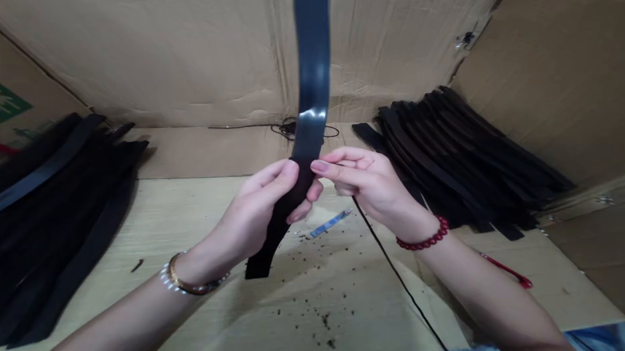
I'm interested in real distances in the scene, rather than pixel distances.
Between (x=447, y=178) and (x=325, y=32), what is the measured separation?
35.1 cm

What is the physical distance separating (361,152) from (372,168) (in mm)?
24

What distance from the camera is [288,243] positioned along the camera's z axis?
360 mm

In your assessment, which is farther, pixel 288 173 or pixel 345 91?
pixel 345 91

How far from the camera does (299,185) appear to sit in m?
0.21

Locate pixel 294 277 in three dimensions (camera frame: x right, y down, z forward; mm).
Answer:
(-24, 192, 328)

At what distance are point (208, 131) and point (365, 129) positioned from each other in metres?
0.43

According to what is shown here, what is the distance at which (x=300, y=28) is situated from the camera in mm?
134

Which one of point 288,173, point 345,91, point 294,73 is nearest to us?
point 288,173

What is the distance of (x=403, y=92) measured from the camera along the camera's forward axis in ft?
1.69

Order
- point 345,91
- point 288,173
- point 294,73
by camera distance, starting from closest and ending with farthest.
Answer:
point 288,173, point 294,73, point 345,91

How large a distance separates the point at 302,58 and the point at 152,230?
414 mm

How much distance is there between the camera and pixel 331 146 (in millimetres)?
530

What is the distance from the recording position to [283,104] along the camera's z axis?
52.1cm

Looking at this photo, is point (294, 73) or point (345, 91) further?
point (345, 91)

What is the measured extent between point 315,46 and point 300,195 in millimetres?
170

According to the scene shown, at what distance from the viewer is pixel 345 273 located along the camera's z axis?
328mm

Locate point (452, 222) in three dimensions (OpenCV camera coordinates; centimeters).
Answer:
(23.9, 10.6, 35.5)

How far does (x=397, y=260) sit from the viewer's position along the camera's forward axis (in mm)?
336

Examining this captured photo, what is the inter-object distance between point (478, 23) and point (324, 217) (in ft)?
1.94

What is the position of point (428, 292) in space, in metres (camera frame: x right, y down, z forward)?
(0.163, 0.215, 0.308)

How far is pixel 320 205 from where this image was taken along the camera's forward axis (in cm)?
42.3
